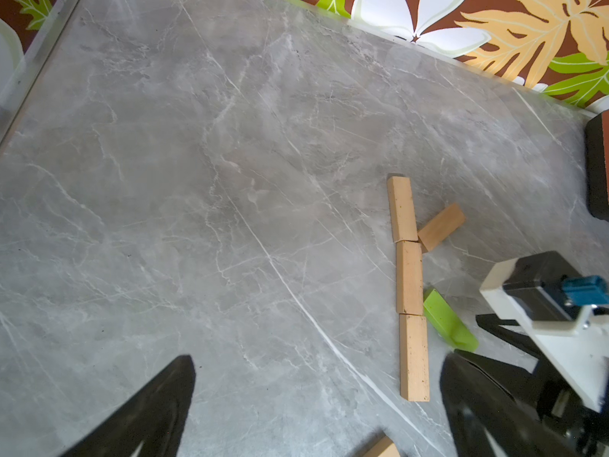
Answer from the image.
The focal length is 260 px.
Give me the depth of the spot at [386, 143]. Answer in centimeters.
33.7 cm
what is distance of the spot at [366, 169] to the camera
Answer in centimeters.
32.0 cm
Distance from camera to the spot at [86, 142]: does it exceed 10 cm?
yes
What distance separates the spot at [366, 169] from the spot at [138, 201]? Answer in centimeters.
25.2 cm
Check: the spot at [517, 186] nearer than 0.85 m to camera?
yes
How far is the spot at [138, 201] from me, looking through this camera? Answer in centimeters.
25.6 cm
